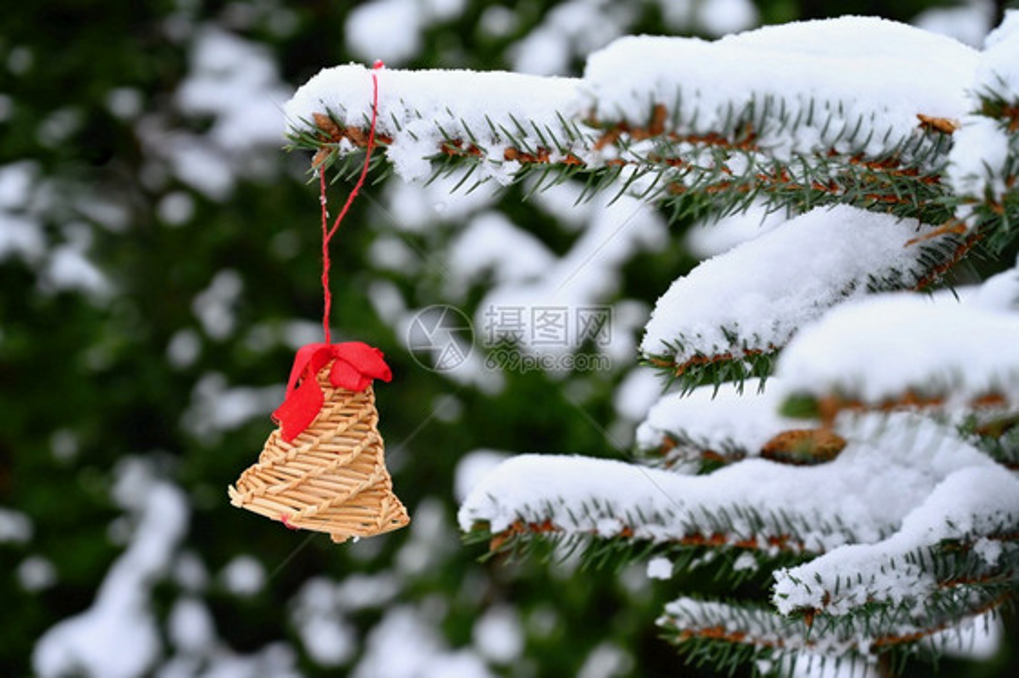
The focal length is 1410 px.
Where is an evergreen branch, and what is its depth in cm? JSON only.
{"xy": [682, 167], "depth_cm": 40.1}
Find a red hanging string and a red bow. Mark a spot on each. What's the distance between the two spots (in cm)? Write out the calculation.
Red hanging string: at (345, 209), depth ≈ 48.8 cm
Red bow: at (339, 376), depth ≈ 52.5 cm
Gap across the image ≈ 5.9 cm
Depth gap = 52.5 − 48.8 = 3.7 cm
Straight-line distance = √(gap across the image² + depth gap²) = √(5.9² + 3.7²) = 7.0 cm
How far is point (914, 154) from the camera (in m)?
0.401
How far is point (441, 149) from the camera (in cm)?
41.7
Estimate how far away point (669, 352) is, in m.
0.437
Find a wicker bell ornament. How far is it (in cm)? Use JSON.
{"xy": [327, 450], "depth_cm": 51.9}
